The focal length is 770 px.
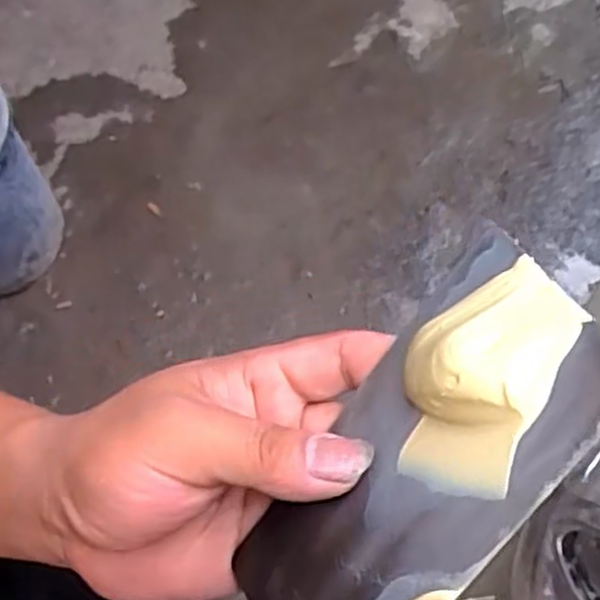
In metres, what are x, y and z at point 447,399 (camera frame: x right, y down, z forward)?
(0.040, 0.027, 0.211)

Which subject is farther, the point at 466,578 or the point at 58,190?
the point at 58,190

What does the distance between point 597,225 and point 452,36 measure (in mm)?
531

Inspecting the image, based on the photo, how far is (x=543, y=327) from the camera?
0.207 m

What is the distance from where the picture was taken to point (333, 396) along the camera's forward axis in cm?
25.7

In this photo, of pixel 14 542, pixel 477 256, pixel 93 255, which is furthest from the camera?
pixel 93 255

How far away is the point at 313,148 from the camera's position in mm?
1651

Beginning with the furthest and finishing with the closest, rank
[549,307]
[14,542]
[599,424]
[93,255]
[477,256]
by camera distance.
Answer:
[93,255] → [14,542] → [477,256] → [549,307] → [599,424]

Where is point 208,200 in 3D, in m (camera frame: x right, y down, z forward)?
(-0.195, -0.210, 1.645)

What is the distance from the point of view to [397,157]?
165.4 cm

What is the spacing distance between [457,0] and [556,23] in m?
0.220

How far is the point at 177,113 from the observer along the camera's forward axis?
5.393 ft

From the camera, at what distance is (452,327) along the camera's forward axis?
0.219 metres

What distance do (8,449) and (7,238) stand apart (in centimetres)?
117.4

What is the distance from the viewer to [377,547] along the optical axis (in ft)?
0.709

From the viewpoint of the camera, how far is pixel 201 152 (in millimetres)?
1640

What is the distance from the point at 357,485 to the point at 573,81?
5.365 feet

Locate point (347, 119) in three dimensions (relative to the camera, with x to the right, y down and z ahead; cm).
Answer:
(10.0, -38.3, 167.5)

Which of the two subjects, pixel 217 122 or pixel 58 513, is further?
pixel 217 122

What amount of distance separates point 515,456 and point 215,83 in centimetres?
155.0

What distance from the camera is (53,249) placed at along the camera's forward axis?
1517 mm

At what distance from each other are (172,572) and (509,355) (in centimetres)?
13.1
